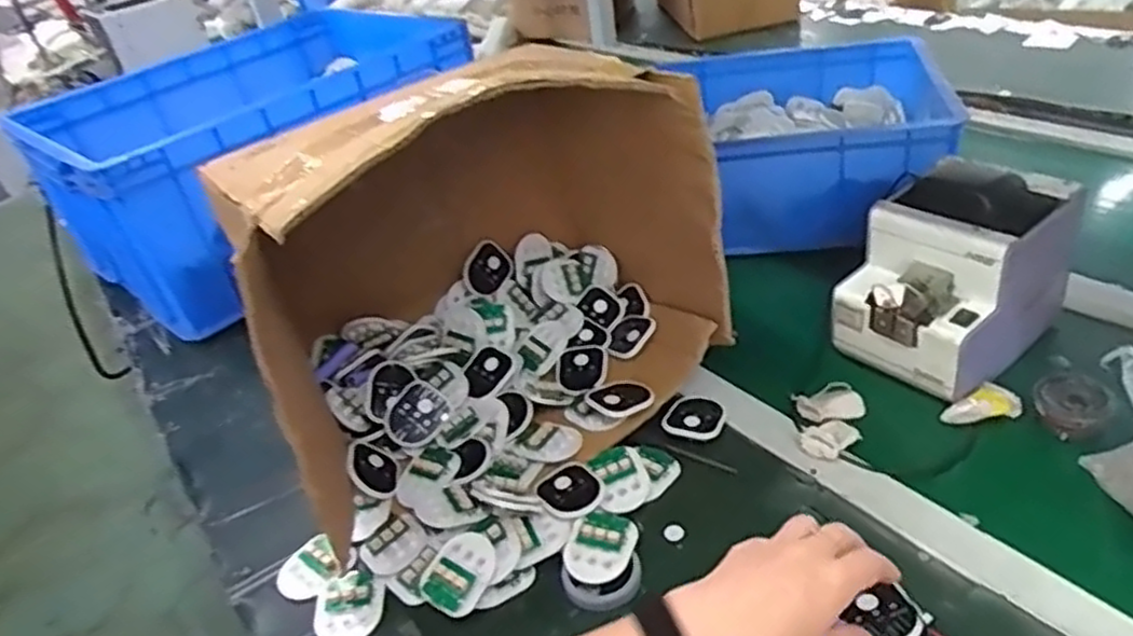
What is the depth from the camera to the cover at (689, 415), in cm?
66.6
